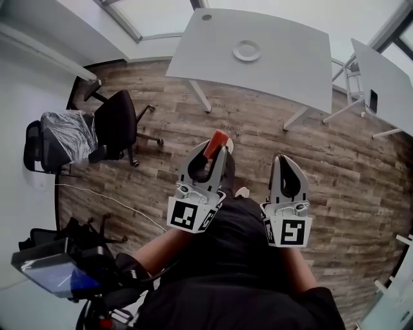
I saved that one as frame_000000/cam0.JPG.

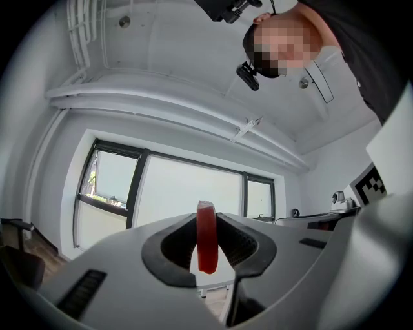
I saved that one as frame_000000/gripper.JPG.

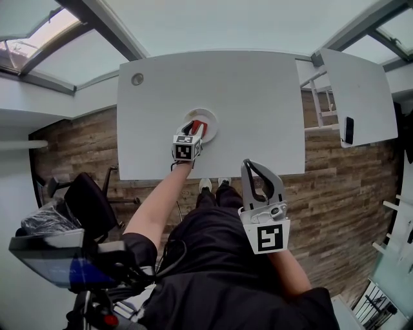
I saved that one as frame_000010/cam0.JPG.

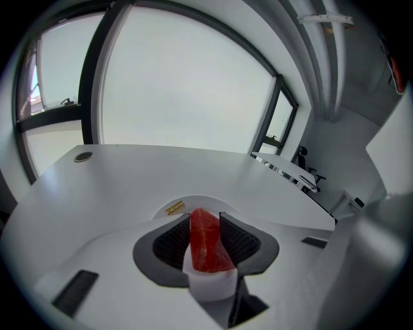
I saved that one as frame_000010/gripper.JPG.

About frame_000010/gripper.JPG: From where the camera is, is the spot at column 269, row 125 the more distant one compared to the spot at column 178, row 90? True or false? true
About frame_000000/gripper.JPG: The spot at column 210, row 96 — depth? It's about 1.50 m away.
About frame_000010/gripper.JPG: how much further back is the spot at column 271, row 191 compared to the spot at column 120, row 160 Something like 0.06 m.
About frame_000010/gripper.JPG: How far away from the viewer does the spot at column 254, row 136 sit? It's 1.20 m away.
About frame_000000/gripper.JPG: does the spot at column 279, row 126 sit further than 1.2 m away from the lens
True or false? true
